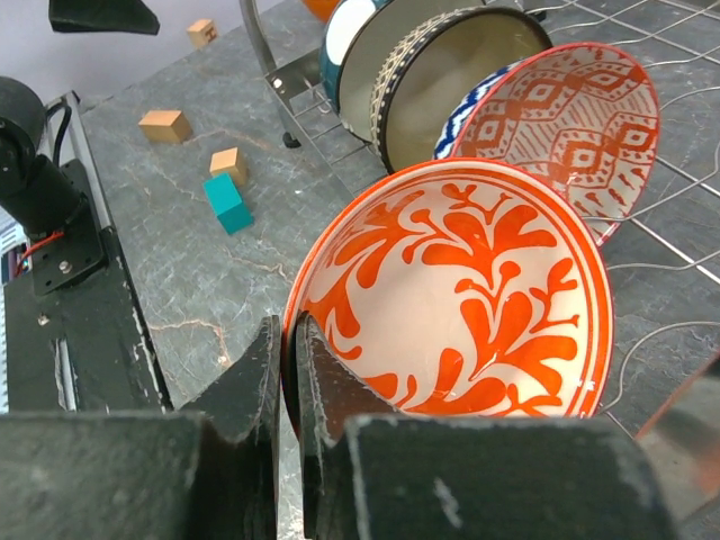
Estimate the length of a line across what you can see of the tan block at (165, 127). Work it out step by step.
True span ≈ 5.6 cm
Edge pixels: (140, 127), (190, 127)
Span in the image = 190 - 140 = 50 px
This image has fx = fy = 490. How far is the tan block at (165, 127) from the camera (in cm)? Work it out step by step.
Depth = focal length × true span / span in the image = 490 × 5.6 / 50 = 54.9 cm
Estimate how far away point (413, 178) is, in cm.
14.7
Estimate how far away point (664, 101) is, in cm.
35.3
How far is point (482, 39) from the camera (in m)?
0.27
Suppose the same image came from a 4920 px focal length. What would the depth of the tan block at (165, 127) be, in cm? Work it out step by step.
Depth = focal length × true span / span in the image = 4920 × 5.6 / 50 = 551.0 cm
